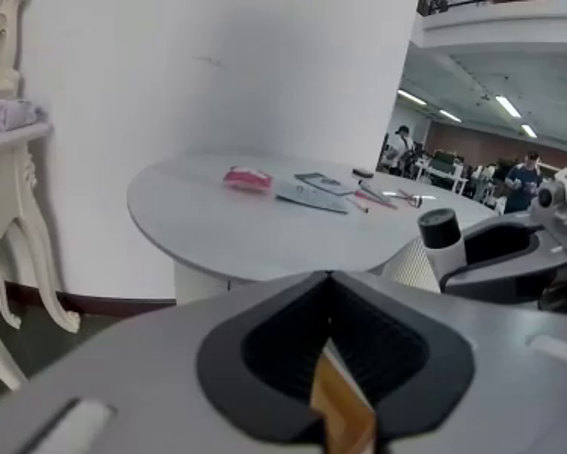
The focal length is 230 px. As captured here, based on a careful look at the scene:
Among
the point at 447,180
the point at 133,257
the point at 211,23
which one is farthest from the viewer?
the point at 447,180

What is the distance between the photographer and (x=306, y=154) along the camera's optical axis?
0.841m

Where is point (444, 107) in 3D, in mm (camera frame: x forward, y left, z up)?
(3871, -3657, 2604)

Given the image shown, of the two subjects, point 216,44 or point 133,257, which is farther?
point 133,257

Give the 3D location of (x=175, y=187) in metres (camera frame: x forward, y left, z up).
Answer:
(0.401, 0.195, 0.063)

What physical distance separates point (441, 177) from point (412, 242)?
5.729 m

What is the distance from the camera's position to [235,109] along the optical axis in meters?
0.671

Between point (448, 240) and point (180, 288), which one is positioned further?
point (180, 288)

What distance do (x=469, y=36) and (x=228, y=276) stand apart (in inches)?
132.54

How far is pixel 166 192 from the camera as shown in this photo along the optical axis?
377mm

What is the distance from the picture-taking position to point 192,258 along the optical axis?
25.4cm

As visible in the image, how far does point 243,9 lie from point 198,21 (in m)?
0.146

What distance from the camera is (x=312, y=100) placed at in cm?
73.4

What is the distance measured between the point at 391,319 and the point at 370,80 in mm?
988

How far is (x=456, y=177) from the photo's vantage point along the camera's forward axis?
4280 mm

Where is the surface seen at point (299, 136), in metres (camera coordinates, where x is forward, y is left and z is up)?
(0.792, -0.051, 0.330)

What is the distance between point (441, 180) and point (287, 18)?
5.824 m

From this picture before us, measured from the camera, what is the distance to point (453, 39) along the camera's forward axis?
1.685 m

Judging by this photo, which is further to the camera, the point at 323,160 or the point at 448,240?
the point at 323,160

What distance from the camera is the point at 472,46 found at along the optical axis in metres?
1.530

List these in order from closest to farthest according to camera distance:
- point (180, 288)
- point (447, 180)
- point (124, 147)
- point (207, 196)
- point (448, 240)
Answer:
point (448, 240) → point (207, 196) → point (180, 288) → point (124, 147) → point (447, 180)

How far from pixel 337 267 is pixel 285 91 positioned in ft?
2.145

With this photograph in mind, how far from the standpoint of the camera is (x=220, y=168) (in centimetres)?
55.3
